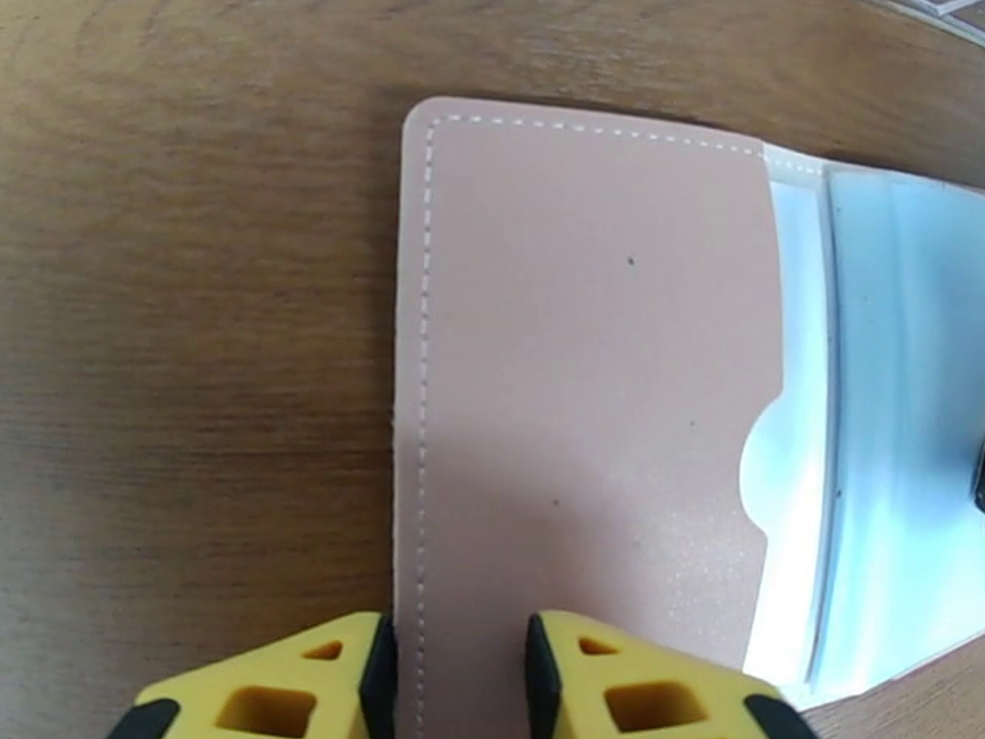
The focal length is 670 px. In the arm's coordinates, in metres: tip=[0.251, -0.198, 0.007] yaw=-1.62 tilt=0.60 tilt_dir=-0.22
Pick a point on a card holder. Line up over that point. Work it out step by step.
Card holder: pixel (628, 375)
Where the gripper would land: (488, 627)
Offset right in the picture ≈ 0.020 m
Offset up in the picture ≈ 0.038 m
Picture right, in the arm's axes = (cos(yaw), sin(yaw)) = (cos(-1.62), sin(-1.62)) = (-0.049, -0.999)
Picture up, in the arm's axes = (-sin(yaw), cos(yaw)) = (0.999, -0.049)
Move = offset right * picture right + offset up * picture up = 0.020 * (-0.049, -0.999) + 0.038 * (0.999, -0.049) = (0.037, -0.022) m
Target = tip + move = (0.251, -0.198) + (0.037, -0.022) = (0.288, -0.220) m
Length of the move = sqrt(0.037^2 + (-0.022)^2) = 0.043 m
Lined up before the move (within 0.02 m)? 0.043 >= 0.02, so no
